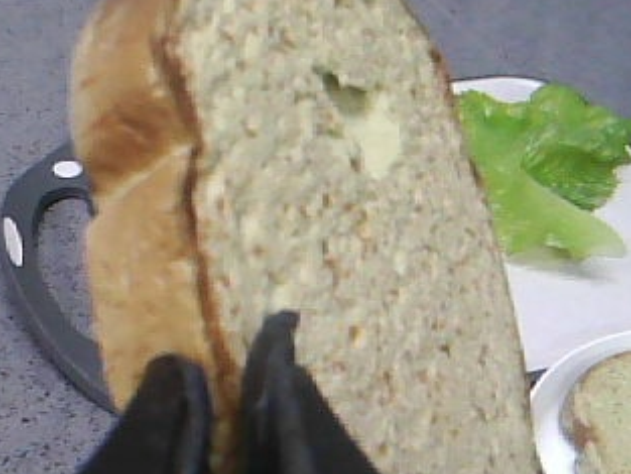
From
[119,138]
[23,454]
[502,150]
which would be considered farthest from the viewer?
[502,150]

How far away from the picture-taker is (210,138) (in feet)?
0.41

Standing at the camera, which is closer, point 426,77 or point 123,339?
point 123,339

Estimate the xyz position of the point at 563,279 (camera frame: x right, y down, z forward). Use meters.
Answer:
(0.119, 0.020, 0.488)

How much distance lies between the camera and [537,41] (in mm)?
713

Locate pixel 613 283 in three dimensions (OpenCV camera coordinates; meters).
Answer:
(0.142, 0.022, 0.489)

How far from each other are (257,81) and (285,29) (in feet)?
0.04

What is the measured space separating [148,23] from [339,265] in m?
0.04

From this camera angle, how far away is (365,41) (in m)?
0.16

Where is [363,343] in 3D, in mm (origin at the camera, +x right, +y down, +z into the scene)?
(7, 15, 144)

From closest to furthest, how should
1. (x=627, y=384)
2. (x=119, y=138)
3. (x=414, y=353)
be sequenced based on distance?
(x=119, y=138) → (x=414, y=353) → (x=627, y=384)

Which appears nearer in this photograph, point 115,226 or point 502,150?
point 115,226

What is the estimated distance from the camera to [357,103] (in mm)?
154

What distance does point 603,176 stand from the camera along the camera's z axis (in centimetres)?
55.1

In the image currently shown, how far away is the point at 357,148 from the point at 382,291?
22mm

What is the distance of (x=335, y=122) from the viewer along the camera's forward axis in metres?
0.15

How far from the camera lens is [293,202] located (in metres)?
0.14

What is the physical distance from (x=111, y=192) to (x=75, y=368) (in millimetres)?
290

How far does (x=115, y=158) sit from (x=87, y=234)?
11mm

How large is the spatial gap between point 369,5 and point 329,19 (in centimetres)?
1.3

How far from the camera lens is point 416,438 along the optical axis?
0.15 meters

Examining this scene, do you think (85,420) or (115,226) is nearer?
(115,226)

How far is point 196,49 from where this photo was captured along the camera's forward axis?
12.6 cm
